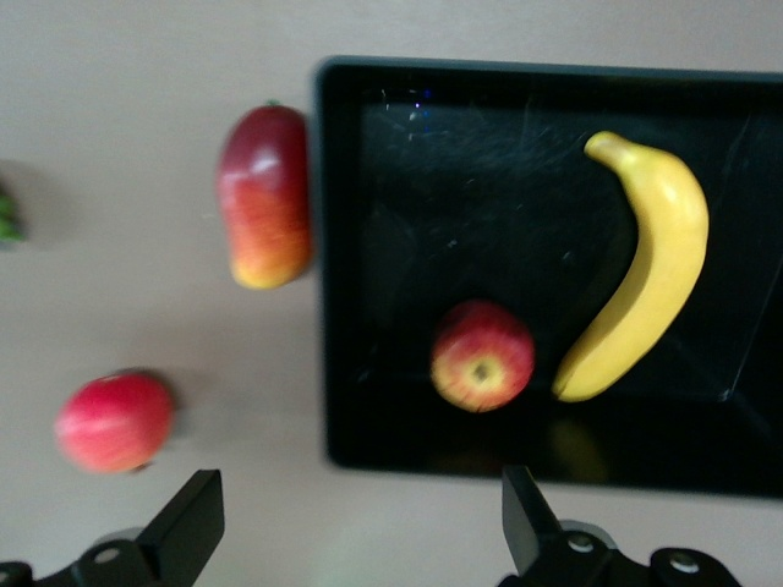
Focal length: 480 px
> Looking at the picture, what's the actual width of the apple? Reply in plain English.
The physical width of the apple comes out to 69 mm.
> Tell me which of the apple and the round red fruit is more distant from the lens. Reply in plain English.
Of the apple and the round red fruit, the more distant from the viewpoint is the round red fruit.
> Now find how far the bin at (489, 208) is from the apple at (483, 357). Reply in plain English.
As the crow flies, the apple to the bin is 104 mm.
